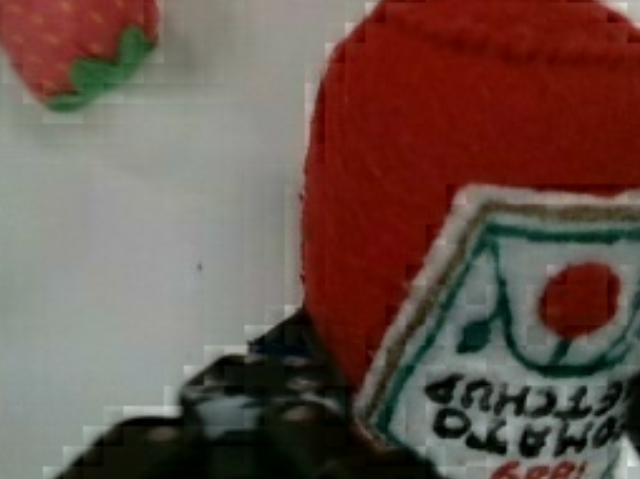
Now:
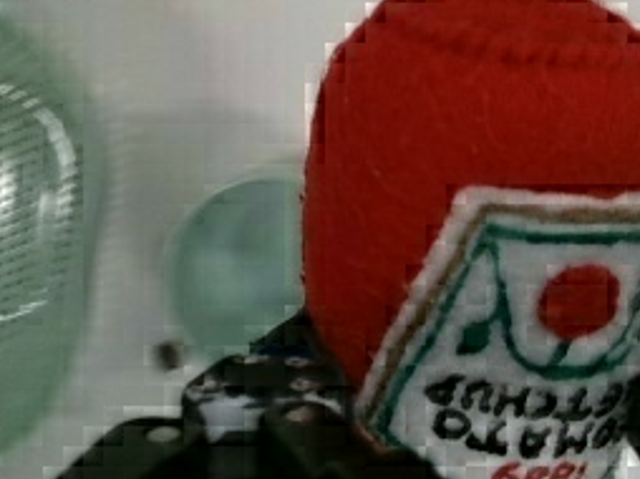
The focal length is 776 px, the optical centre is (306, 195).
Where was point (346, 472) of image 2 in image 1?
on the gripper
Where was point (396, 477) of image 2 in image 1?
on the gripper
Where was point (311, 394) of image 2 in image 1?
on the gripper
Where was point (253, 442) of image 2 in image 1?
on the gripper
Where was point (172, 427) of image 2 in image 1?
on the gripper
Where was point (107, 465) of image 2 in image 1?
on the gripper
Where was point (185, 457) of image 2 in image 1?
on the gripper
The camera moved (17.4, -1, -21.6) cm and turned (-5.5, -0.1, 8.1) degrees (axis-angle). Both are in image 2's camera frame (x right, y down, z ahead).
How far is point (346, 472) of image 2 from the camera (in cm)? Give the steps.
Match in image 1: it moves with the camera, so can't triangulate
Depth by eye ≈ 8.7 cm
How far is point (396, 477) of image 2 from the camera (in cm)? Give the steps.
Match in image 1: it moves with the camera, so can't triangulate
Depth by eye ≈ 8.6 cm
